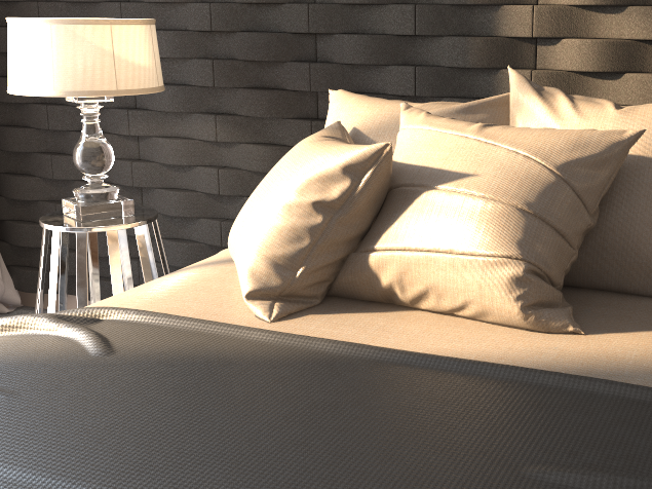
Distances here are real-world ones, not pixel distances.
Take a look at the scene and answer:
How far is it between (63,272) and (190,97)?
77 cm

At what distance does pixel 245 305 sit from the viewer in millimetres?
2080

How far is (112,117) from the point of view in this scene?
365 centimetres

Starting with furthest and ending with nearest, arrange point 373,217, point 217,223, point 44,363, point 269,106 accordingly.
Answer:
point 217,223 > point 269,106 > point 373,217 > point 44,363

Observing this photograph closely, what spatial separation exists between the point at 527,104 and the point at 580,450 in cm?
118

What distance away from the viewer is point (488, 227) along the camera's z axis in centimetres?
186

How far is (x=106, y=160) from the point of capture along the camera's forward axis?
3049 mm

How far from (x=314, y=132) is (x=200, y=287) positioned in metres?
1.10

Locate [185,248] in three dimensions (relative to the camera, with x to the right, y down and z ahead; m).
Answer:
(-0.53, 0.01, 3.60)

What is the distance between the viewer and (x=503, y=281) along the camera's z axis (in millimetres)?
1811

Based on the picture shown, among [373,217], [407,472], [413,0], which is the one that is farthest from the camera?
[413,0]

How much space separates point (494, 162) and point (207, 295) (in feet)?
2.42

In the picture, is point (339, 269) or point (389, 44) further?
point (389, 44)

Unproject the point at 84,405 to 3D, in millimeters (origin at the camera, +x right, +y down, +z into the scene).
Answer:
(-386, 260, 1560)

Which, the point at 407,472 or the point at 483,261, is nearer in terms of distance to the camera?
the point at 407,472

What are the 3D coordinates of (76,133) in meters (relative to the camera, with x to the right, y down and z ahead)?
(-0.97, -0.44, 3.75)

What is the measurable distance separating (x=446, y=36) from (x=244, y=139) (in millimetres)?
880

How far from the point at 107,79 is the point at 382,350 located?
60.3 inches

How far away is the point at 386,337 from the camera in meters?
1.84

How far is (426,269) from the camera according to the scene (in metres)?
1.91

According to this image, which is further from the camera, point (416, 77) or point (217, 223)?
point (217, 223)

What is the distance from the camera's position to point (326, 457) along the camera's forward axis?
133 centimetres

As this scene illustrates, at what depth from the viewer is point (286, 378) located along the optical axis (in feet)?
5.28
